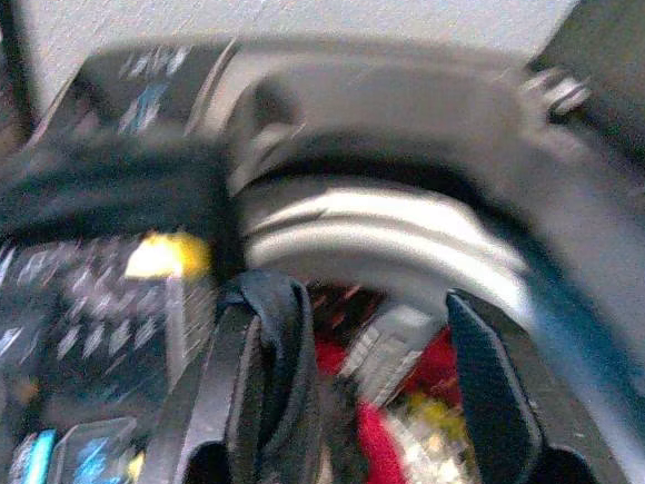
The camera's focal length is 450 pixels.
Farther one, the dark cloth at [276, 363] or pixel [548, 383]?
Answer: the dark cloth at [276, 363]
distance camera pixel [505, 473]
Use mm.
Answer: roughly 76 millimetres
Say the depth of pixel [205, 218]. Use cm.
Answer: roughly 19.0 centimetres
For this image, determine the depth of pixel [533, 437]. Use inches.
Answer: roughly 2.6 inches
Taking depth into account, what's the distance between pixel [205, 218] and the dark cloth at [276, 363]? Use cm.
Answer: roughly 10.7 centimetres
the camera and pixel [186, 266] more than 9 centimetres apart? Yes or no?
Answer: yes
